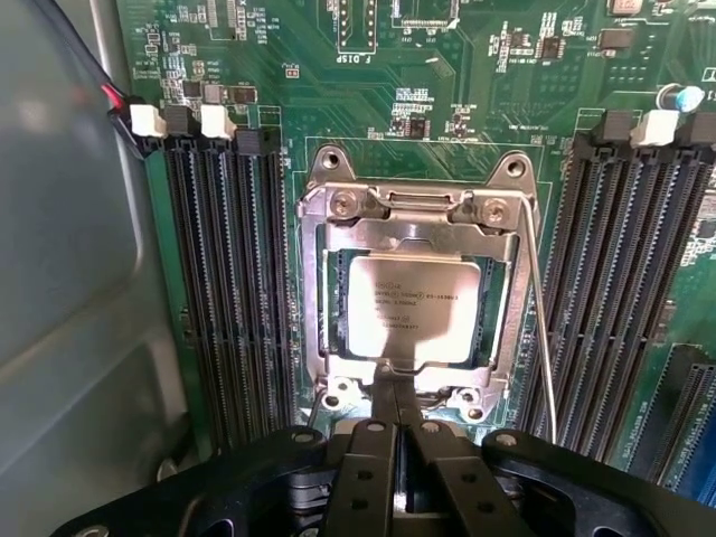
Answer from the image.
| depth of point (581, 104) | 12.3 centimetres |
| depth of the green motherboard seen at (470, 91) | 12.5 centimetres |
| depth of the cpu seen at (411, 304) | 14.7 centimetres |
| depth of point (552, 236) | 13.7 centimetres |
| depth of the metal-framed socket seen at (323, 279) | 15.1 centimetres |
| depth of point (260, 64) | 12.9 centimetres |
